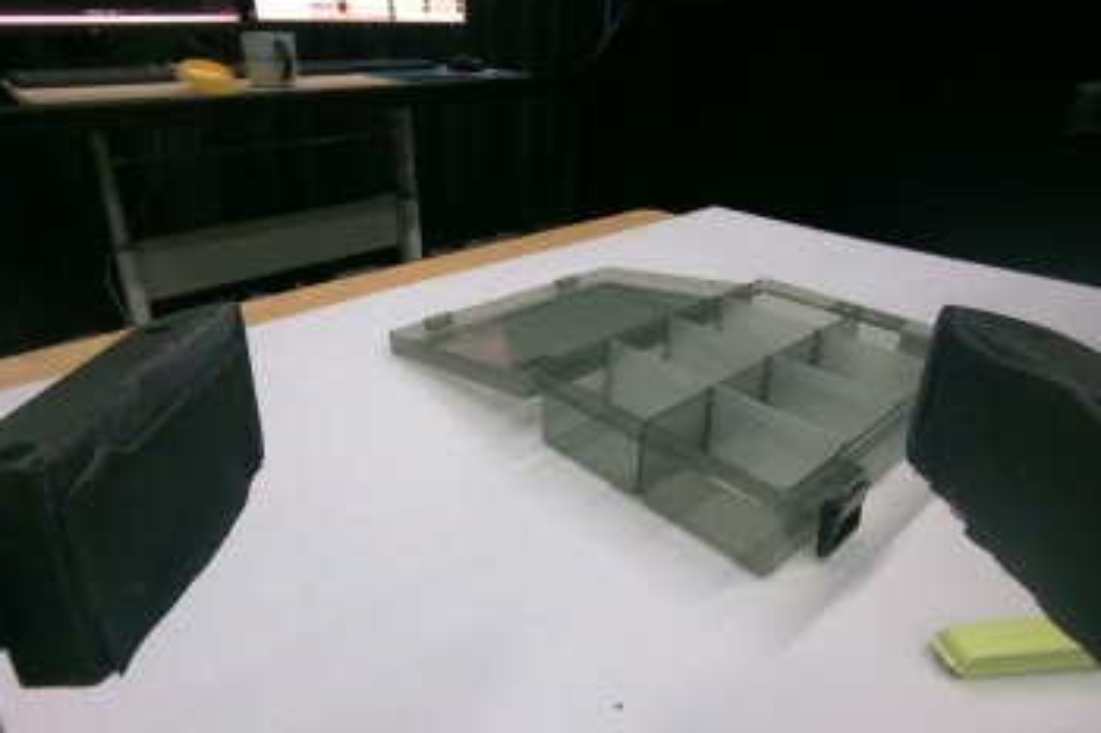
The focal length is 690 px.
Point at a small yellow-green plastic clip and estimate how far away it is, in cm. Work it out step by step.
Pixel: (995, 646)
Endpoints: (1013, 622), (1017, 672)
Apparent span = √((1017 - 1013)² + (672 - 622)²) = 50 px
Physical span ≈ 1.5 cm
Distance = focal length × physical span / apparent span = 690 × 1.5 / 50 = 20.7 cm
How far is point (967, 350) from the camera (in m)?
0.08
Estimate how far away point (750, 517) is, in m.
0.25
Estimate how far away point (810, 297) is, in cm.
41.3
